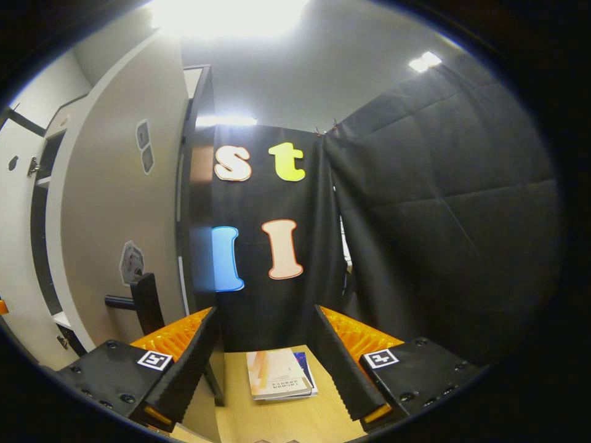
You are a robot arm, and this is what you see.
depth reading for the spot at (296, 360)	53.6 centimetres
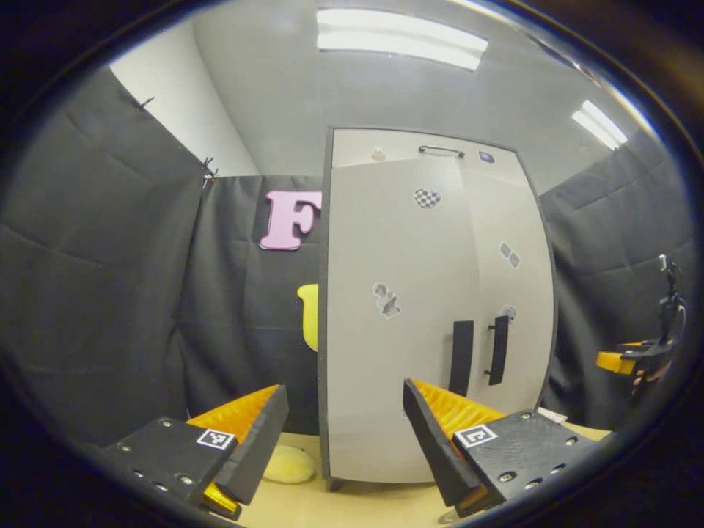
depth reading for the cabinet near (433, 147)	46.6 centimetres
